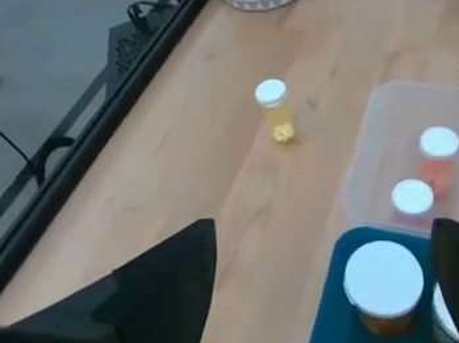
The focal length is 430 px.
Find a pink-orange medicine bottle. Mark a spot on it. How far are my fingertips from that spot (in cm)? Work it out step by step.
Where the fingertips would meet: pixel (326, 239), depth ~ 11.0 cm
Pink-orange medicine bottle: pixel (439, 139), depth ~ 29.7 cm
Ahead = object depth - fingertip depth = 29.7 - 11.0 = 18.7 cm
Right of the fingertips ~ 9.6 cm
Down from the fingertips ~ -3.7 cm
Total distance = sqrt(ahead**2 + right**2 + down**2) = sqrt(18.7**2 + 9.6**2 + (-3.7)**2) = 21.3 cm
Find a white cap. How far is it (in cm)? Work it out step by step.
Location: (384, 275)
Edges: (343, 279), (422, 279)
Span in the image = 422 - 343 = 79 px
Real span ~ 4.4 cm
Depth = focal length * real span / span in the image = 430 * 4.4 / 79 = 23.9 cm
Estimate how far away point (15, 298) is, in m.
0.360
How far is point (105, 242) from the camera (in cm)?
37.7
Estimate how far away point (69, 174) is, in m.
0.414
